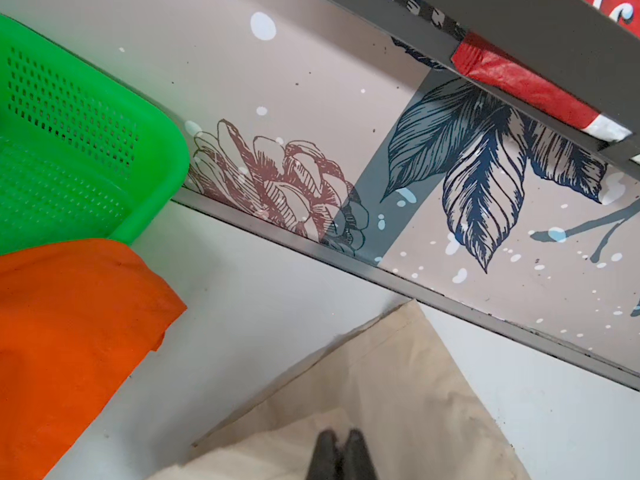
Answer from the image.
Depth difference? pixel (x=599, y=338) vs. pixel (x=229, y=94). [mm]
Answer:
Approximately 211 millimeters.
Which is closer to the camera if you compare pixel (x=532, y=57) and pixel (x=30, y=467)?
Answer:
Pixel (x=532, y=57) is closest.
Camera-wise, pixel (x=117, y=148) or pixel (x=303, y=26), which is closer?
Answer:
Going with pixel (x=303, y=26).
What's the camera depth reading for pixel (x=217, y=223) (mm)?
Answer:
Somewhere near 468 millimeters.
